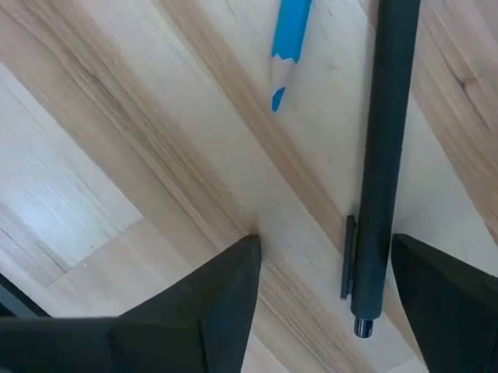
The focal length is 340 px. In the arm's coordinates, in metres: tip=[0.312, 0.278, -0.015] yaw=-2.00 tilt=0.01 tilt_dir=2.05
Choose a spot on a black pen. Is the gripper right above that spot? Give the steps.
Black pen: at (382, 155)
Going straight down, the gripper lands at: (326, 246)
Offset right in the image: about 0.013 m
Offset up in the image: about 0.032 m
Image right, in the arm's axes = (cos(yaw), sin(yaw)) = (cos(-2.00), sin(-2.00)) = (-0.416, -0.909)
Image up, in the arm's axes = (-sin(yaw), cos(yaw)) = (0.909, -0.416)
Move = offset right * image right + offset up * image up = 0.013 * (-0.416, -0.909) + 0.032 * (0.909, -0.416) = (0.024, -0.025) m
New position = tip + move = (0.312, 0.278) + (0.024, -0.025) = (0.336, 0.253) m
Length of the move = sqrt(0.024^2 + (-0.025)^2) = 0.035 m
Lined up (within 0.02 m)? 0.035 >= 0.02, so no
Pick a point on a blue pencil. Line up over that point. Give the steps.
Blue pencil: at (292, 41)
Going straight down, the gripper lands at: (326, 246)
Offset right in the image: about -0.011 m
Offset up in the image: about 0.061 m
Image right, in the arm's axes = (cos(yaw), sin(yaw)) = (cos(-2.00), sin(-2.00)) = (-0.416, -0.909)
Image up, in the arm's axes = (-sin(yaw), cos(yaw)) = (0.909, -0.416)
Move = offset right * image right + offset up * image up = -0.011 * (-0.416, -0.909) + 0.061 * (0.909, -0.416) = (0.060, -0.015) m
New position = tip + move = (0.312, 0.278) + (0.060, -0.015) = (0.372, 0.263) m
Length of the move = sqrt(0.060^2 + (-0.015)^2) = 0.062 m
Lined up before the move (within 0.02 m)? 0.062 >= 0.02, so no
